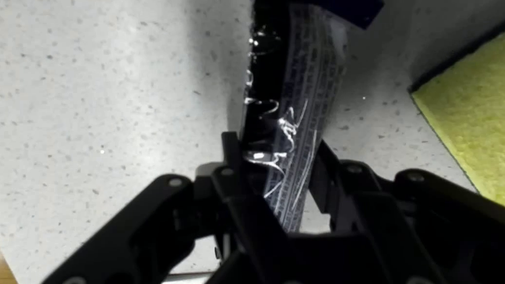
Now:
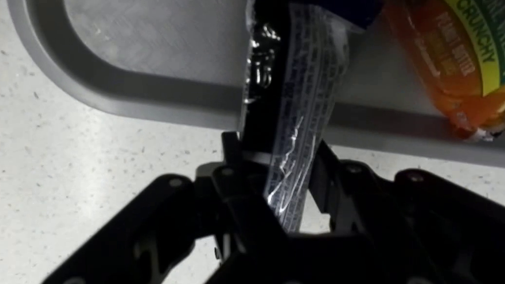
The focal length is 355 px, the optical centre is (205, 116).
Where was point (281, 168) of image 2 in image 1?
moved
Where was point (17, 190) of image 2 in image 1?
out of view
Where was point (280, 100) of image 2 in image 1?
moved
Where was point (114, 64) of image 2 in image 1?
out of view
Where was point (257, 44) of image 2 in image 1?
moved
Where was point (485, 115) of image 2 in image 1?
out of view
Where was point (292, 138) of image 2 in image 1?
moved
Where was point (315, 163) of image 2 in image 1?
on the gripper
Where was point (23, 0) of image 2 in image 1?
out of view
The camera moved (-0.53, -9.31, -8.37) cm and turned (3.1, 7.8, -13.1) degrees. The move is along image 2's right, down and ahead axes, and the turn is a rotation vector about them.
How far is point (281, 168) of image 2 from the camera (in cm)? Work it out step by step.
Match in image 1: it moved, so can't triangulate
Depth by eye ≈ 14.7 cm
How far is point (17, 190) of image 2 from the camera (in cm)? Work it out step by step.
Match in image 1: out of view, so can't triangulate
Depth by eye ≈ 23.3 cm
